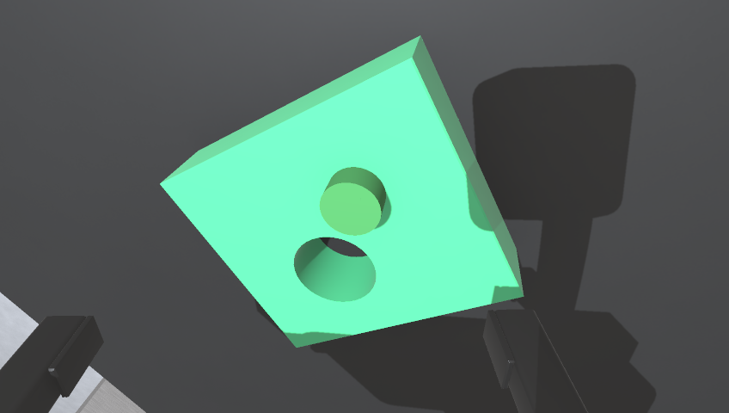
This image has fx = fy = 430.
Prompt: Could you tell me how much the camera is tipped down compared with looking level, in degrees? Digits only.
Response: 55

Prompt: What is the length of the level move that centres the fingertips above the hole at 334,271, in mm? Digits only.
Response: 10

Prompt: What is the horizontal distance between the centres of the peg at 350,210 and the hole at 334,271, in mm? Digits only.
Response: 33

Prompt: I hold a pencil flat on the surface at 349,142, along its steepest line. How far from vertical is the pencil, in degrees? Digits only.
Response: 90

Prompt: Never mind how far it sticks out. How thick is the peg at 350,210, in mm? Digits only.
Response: 17

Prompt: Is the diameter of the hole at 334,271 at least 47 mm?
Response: no

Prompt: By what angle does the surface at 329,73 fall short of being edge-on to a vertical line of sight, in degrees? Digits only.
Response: 90

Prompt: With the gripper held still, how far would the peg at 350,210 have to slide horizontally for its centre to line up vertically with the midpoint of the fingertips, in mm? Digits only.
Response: 24

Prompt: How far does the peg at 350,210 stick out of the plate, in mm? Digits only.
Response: 9

